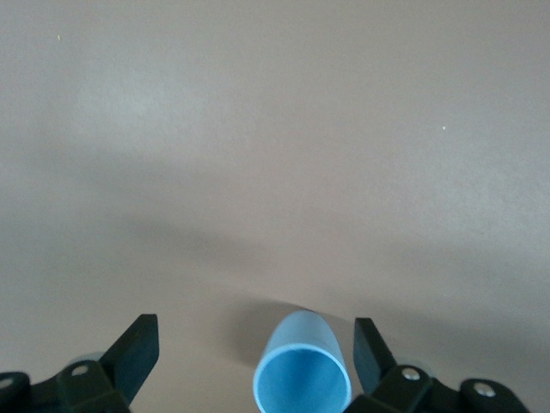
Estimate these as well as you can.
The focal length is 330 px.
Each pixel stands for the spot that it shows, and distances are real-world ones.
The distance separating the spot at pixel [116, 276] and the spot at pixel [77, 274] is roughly 1.9 in.
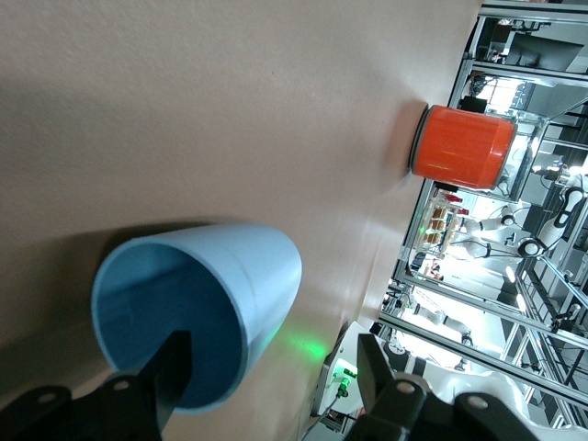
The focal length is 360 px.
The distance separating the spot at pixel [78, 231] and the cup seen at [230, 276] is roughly 2.5 in.
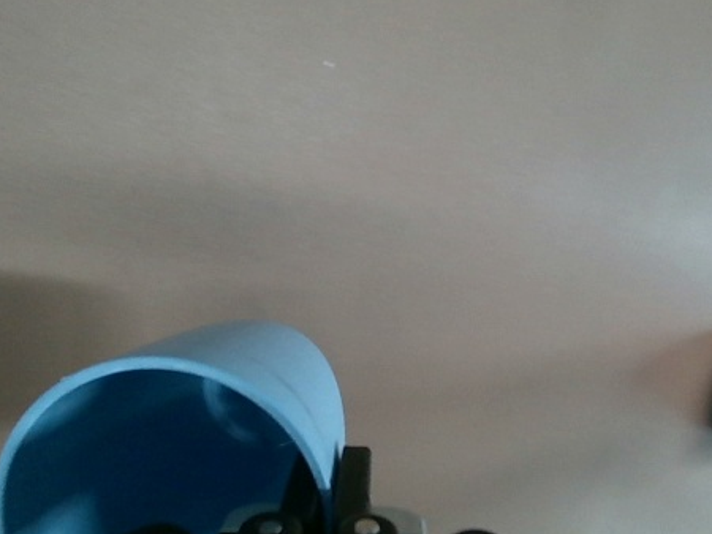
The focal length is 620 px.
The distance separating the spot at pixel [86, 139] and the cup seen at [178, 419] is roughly 5.1 in.
